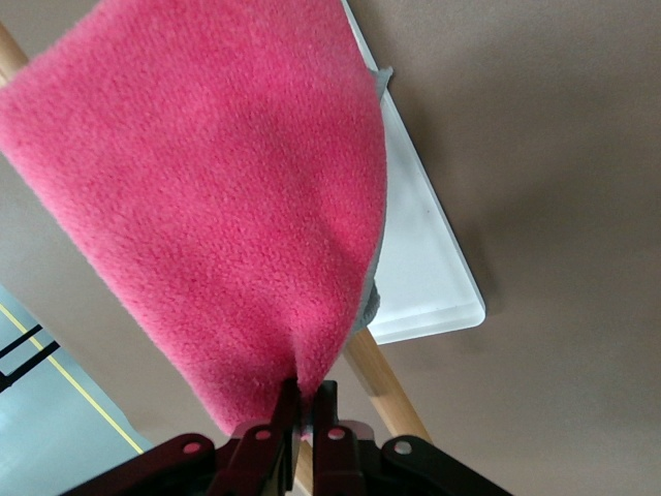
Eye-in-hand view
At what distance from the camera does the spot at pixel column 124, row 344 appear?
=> approx. 16 in
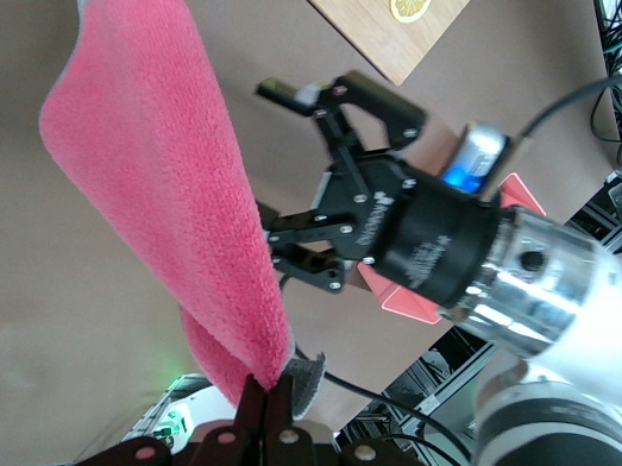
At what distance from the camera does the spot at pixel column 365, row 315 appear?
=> approx. 42 in
